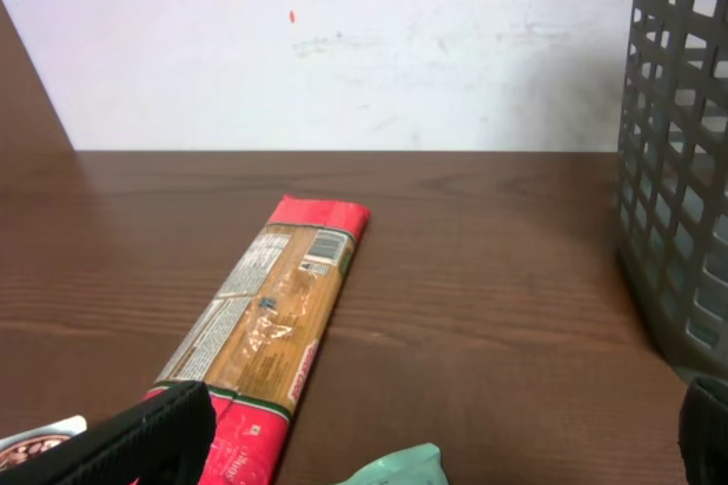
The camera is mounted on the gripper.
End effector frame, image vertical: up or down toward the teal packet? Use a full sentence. In the camera picture, the vertical way to aim at the teal packet is down.
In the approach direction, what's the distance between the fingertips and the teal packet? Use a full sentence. The gripper's remaining advance to be level with the teal packet is 7.1 cm.
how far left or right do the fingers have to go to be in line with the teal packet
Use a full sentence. Measured sideways from the fingers, the position of the teal packet is 0.9 cm to the left.
